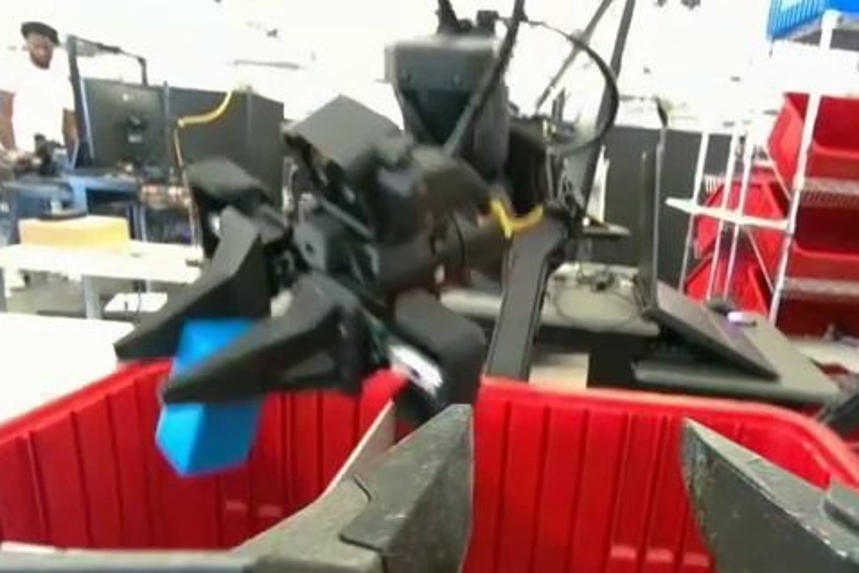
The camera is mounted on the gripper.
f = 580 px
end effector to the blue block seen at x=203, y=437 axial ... 125 millimeters
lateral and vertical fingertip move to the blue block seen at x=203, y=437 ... left 148 millimeters, down 76 millimeters
